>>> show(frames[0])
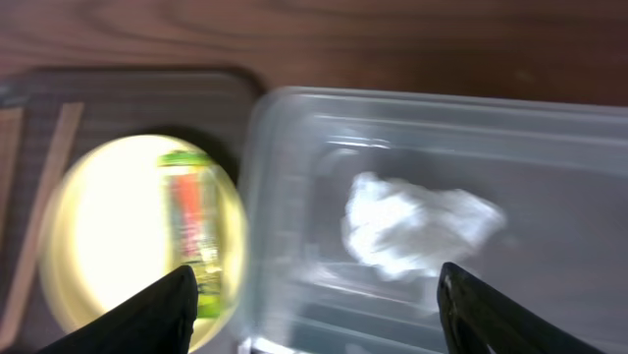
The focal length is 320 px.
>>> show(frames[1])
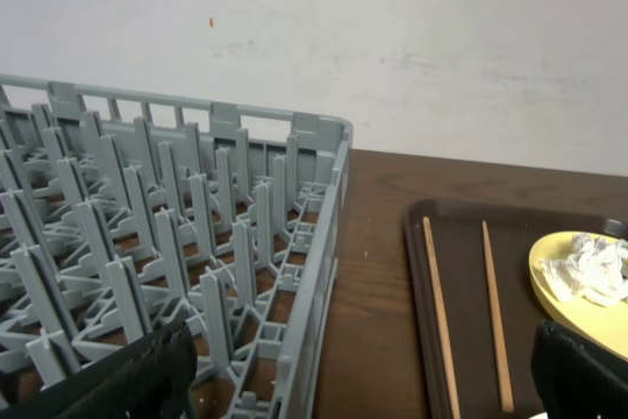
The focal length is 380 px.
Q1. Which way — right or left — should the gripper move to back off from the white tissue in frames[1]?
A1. left

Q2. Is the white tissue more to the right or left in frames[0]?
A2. right

